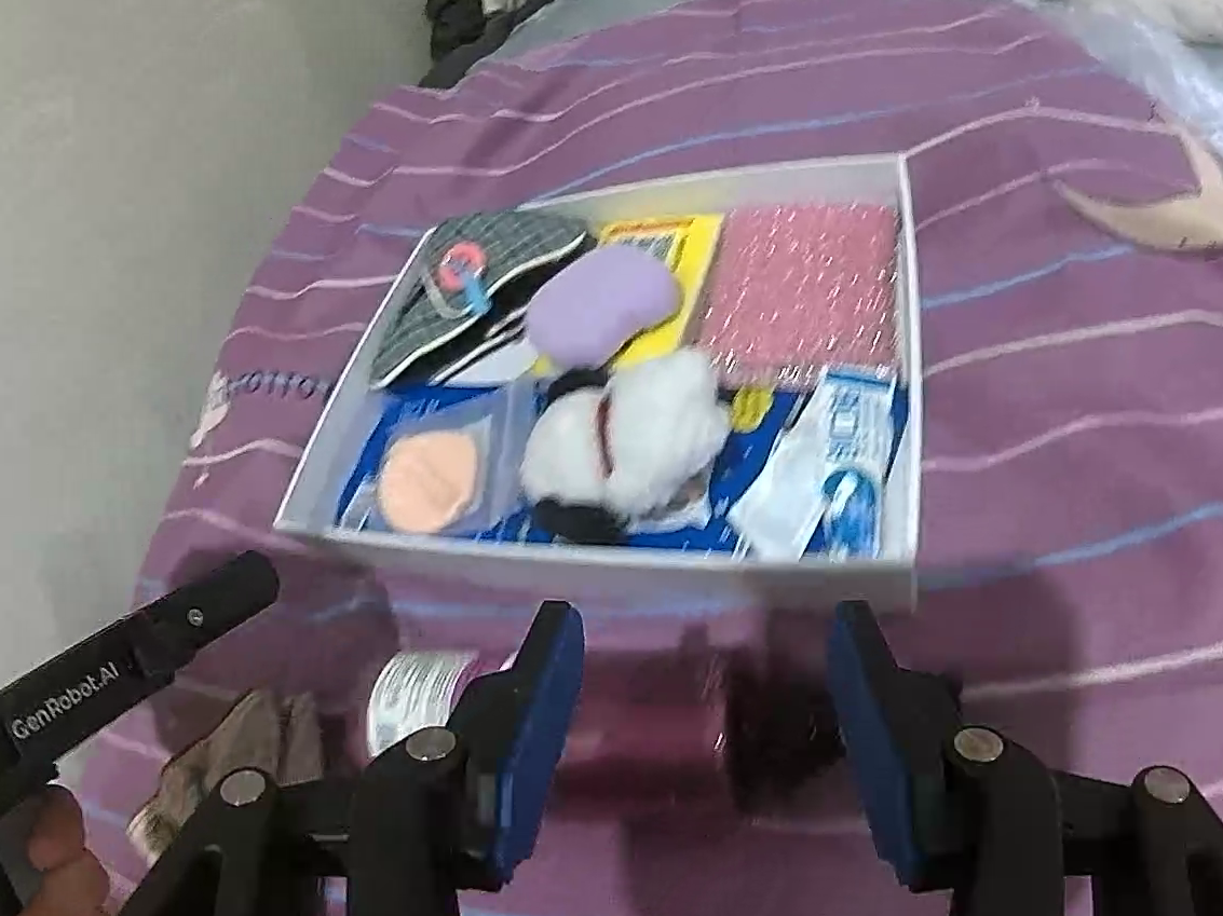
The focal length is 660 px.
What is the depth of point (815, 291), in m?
0.258
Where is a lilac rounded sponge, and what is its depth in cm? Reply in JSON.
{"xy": [617, 288], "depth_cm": 26.2}
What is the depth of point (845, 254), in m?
0.262
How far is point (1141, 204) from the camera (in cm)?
22.2
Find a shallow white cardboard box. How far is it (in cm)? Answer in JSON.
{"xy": [545, 571], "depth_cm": 21.0}
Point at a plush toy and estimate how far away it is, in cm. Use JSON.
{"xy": [617, 445], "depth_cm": 21.4}
